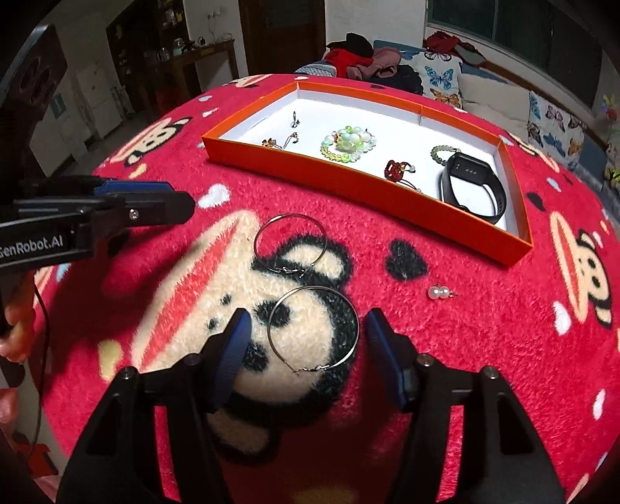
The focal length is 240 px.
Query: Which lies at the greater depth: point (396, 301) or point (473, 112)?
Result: Point (473, 112).
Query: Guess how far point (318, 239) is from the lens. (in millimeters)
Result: 157 millimeters.
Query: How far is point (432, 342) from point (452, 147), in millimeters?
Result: 227 millimeters.
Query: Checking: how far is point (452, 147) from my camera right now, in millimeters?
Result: 224 millimeters.
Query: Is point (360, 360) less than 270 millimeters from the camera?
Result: Yes.
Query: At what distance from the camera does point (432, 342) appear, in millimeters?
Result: 115 millimeters.
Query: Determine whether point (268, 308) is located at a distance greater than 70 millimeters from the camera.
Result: Yes.
